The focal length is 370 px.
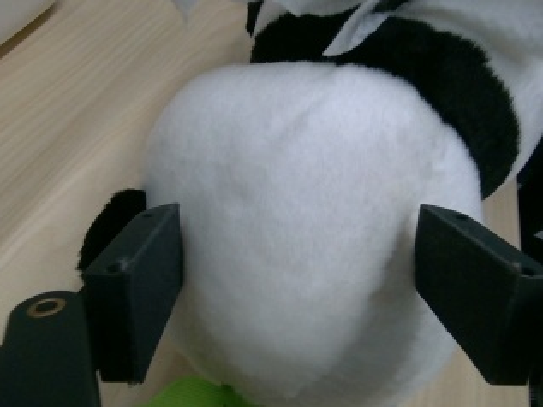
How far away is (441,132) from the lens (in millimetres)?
127

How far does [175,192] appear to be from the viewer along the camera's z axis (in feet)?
0.434

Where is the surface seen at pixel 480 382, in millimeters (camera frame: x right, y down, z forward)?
(106, 91, 189)

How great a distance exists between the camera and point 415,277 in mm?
101

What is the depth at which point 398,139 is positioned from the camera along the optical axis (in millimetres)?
121

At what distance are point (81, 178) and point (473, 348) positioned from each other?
0.195m

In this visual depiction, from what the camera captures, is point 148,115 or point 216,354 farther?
point 148,115

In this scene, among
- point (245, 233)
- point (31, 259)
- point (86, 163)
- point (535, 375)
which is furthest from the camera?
point (86, 163)

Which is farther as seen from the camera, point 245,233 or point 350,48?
point 350,48

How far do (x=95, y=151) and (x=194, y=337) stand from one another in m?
0.141

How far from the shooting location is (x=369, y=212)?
0.117m

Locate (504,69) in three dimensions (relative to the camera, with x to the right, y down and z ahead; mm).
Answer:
(84, -49, 135)

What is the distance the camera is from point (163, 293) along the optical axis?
0.287 ft

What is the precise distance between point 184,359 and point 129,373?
0.103 m

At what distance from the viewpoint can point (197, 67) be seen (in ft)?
0.873

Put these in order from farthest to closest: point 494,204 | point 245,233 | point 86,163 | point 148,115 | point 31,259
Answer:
point 494,204 → point 148,115 → point 86,163 → point 31,259 → point 245,233

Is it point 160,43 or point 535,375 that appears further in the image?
point 160,43

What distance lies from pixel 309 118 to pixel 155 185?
2.47 inches

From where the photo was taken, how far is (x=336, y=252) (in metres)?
0.115

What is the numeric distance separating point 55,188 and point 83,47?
4.60 inches

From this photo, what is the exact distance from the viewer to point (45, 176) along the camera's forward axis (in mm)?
195

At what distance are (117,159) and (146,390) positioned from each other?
4.86 inches

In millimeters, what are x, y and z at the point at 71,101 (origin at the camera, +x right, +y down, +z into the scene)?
(-123, -63, 225)
